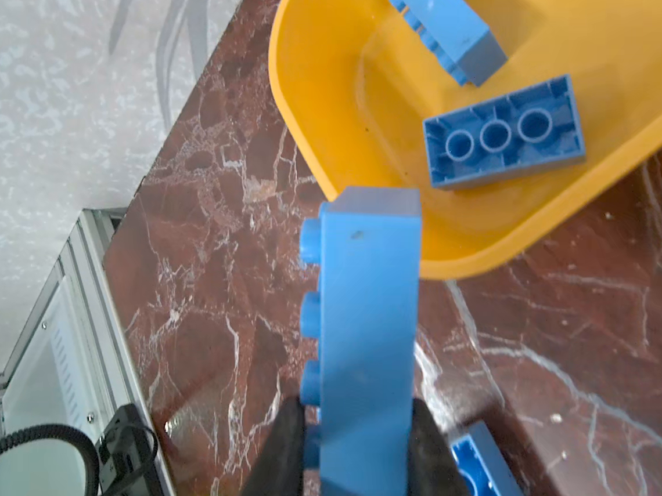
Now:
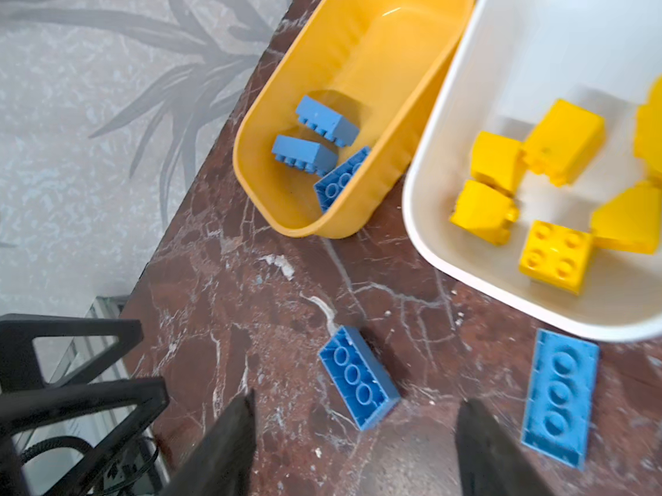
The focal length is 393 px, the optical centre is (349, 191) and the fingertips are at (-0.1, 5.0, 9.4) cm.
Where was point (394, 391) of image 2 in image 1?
out of view
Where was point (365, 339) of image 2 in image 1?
[501, 447]
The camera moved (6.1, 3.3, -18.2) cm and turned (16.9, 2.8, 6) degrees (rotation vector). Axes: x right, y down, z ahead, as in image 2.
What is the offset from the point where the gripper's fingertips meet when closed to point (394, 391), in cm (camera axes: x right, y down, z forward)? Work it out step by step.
Match in image 1: out of view, so can't triangulate
Depth by eye ≈ 28.6 cm
Right of the camera ≈ 3.3 cm
Down from the camera ≈ 13.6 cm
From the fingertips = (right, down, depth) − fingertips = (3.3, 13.6, 28.6) − (-0.1, 5.0, 9.4) = (3.4, 8.6, 19.2) cm
Between the fingers? no
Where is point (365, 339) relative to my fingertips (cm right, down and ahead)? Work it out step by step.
Match in image 1: (501, 447)
Lens distortion: small
With the camera's turn undone = (501, 447) rotated by (-16.9, -2.8, -6) degrees = (559, 625)
Disparity in y = 625 − 339 = 286 px
Pixels from centre = 625 − 191 = 434 px
Depth = (focal length × move down − pixels from centre × move ahead) / disparity = (393 × 3.3 − 434 × (-18.2)) / 286 = (1296.9 − (-7898.8)) / 286 = 9195.7 / 286 = 32.2 cm
Right of the camera ≈ 1.3 cm
Down from the camera ≈ 11.4 cm
From the fingertips = (right, down, depth) − fingertips = (1.3, 11.4, 32.2) − (-0.1, 5.0, 9.4) = (1.4, 6.4, 22.8) cm
Between the fingers? no
